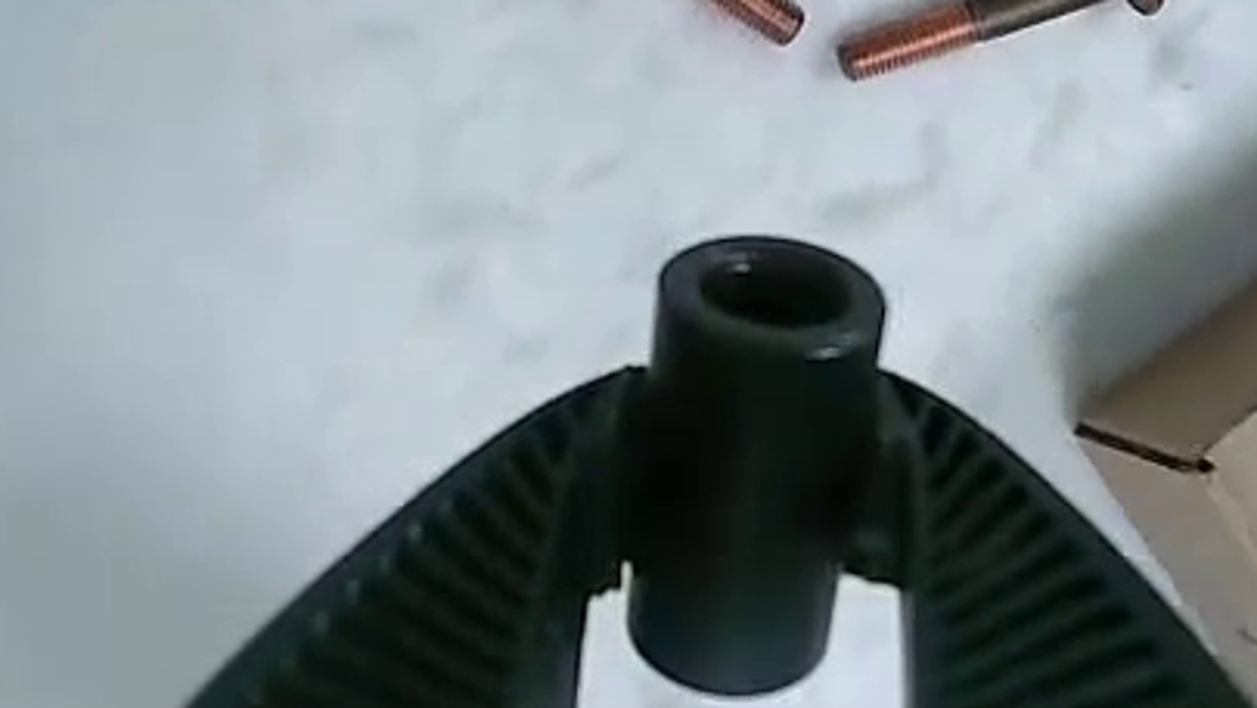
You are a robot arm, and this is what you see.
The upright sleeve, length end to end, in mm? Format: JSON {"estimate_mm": 41}
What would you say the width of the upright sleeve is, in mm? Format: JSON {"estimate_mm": 25}
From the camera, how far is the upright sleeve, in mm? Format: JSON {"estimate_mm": 118}
